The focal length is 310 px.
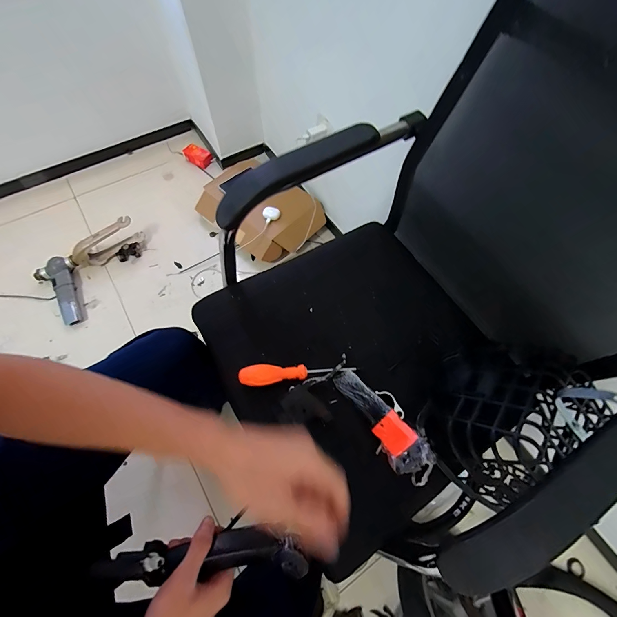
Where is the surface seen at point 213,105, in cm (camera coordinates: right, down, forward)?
(-42.8, -91.4, 140.4)

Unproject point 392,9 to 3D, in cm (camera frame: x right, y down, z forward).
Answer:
(29.5, -104.8, 109.4)

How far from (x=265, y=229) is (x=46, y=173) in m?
0.952

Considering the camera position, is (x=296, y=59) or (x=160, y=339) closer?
(x=160, y=339)

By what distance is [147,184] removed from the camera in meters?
1.318

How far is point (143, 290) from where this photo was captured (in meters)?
1.088

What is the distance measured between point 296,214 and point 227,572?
992mm

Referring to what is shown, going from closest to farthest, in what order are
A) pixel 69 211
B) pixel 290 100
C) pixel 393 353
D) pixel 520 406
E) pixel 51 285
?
pixel 520 406
pixel 393 353
pixel 51 285
pixel 69 211
pixel 290 100

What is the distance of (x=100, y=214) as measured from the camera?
50.13 inches

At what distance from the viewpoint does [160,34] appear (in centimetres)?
114.6

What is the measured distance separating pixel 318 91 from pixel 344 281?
1183 mm

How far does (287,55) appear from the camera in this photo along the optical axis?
1.263m

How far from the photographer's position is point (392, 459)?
1.434ft

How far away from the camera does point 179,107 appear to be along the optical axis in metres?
1.400

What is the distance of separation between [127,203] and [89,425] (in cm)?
125.2

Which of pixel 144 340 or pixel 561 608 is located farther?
pixel 561 608

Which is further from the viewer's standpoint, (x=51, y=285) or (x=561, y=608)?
(x=51, y=285)

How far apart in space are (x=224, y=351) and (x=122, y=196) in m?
1.116

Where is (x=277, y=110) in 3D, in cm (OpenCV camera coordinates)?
(-14.6, -92.6, 146.0)

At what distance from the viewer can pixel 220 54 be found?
4.007 feet

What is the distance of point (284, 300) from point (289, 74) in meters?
1.230

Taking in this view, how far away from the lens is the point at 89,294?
1066 millimetres

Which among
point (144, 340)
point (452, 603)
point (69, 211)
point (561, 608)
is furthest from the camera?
point (69, 211)
